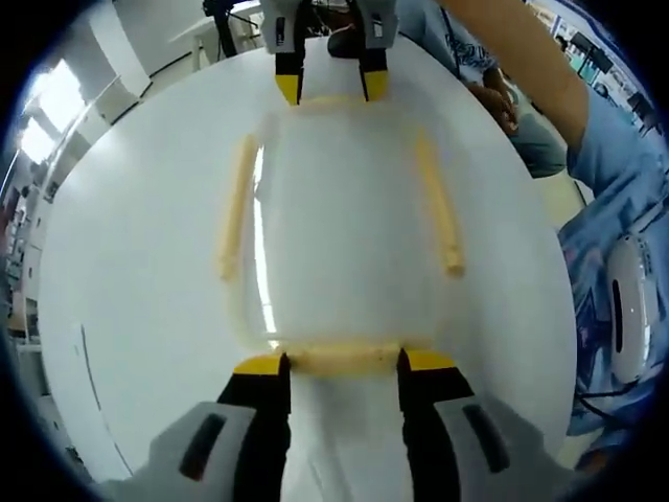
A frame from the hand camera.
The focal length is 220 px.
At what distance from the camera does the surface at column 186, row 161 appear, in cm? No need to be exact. 17 cm
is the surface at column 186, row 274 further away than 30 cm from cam no
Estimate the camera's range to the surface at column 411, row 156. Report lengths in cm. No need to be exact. 16 cm
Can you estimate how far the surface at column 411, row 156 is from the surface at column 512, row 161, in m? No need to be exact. 0.12 m
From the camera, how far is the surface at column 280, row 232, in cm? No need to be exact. 14 cm
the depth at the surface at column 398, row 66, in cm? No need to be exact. 21 cm
